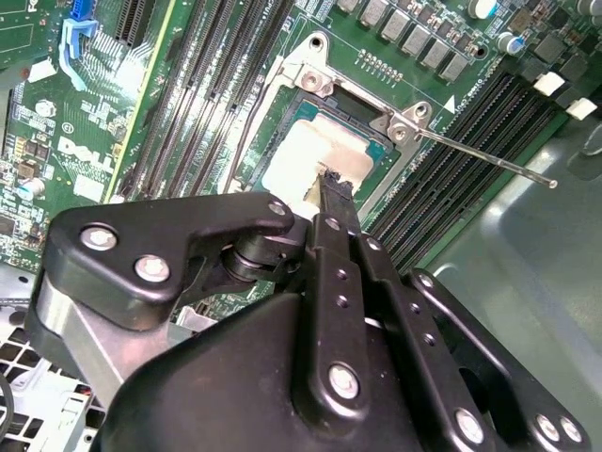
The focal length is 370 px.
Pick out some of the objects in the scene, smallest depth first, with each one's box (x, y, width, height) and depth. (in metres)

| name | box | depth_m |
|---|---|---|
| blue plastic clip | [59, 19, 40, 72] | 0.141 |
| black memory slot | [143, 0, 102, 198] | 0.148 |
| green motherboard | [0, 0, 602, 272] | 0.165 |
| black memory slot | [370, 72, 140, 163] | 0.176 |
| black memory slot | [396, 107, 161, 166] | 0.212 |

